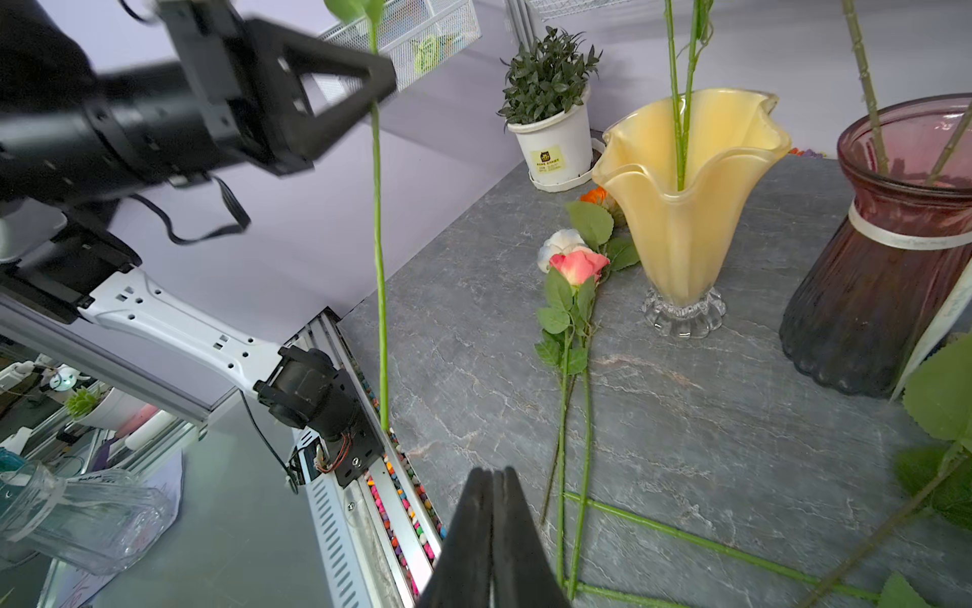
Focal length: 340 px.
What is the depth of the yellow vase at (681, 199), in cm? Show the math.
True size: about 13.1 cm
Edges: (595, 166), (737, 222)
Apparent size = sqrt((737 - 595)^2 + (222 - 166)^2) = 153 px
Distance from the camera = focal length * true size / apparent size = 340 * 13.1 / 153 = 29.1 cm
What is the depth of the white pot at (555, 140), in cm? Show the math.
True size: about 12.7 cm
Edges: (552, 116), (579, 175)
Apparent size = sqrt((579 - 552)^2 + (175 - 116)^2) = 65 px
Distance from the camera = focal length * true size / apparent size = 340 * 12.7 / 65 = 66.4 cm
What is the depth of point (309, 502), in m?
0.467
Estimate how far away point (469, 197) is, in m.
0.862
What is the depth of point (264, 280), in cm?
67.7
